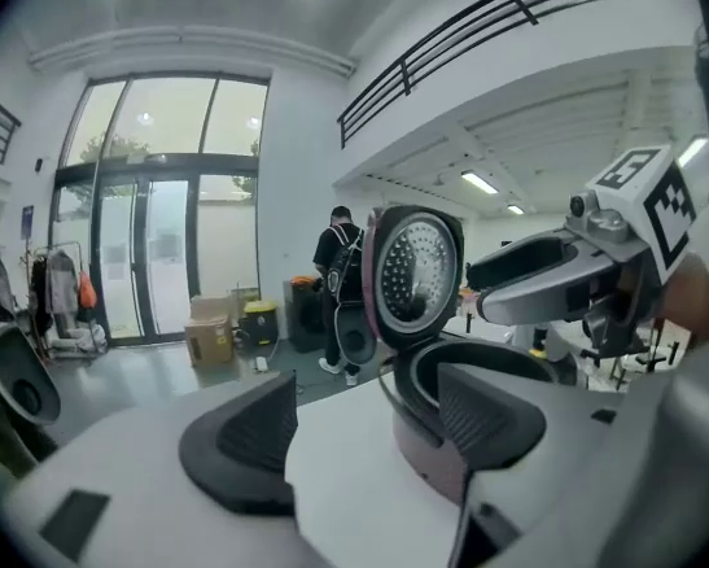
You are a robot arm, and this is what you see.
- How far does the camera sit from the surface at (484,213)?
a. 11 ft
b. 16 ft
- b. 16 ft
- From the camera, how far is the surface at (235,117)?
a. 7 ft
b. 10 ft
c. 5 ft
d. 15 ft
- a. 7 ft
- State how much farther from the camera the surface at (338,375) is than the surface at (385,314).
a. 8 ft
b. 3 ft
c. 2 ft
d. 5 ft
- d. 5 ft
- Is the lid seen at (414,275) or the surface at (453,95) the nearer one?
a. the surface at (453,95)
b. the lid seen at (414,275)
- b. the lid seen at (414,275)
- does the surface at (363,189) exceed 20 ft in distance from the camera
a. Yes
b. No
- b. No
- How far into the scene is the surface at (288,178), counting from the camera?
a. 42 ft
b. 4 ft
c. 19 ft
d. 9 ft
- d. 9 ft
